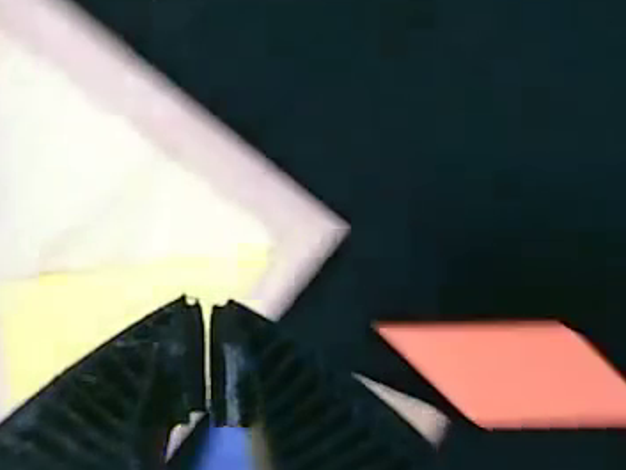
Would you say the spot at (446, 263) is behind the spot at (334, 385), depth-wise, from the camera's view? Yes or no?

Yes.

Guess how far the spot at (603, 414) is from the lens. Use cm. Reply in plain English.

Its depth is about 22.3 cm.

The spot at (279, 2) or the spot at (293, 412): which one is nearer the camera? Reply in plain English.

The spot at (293, 412) is nearer.

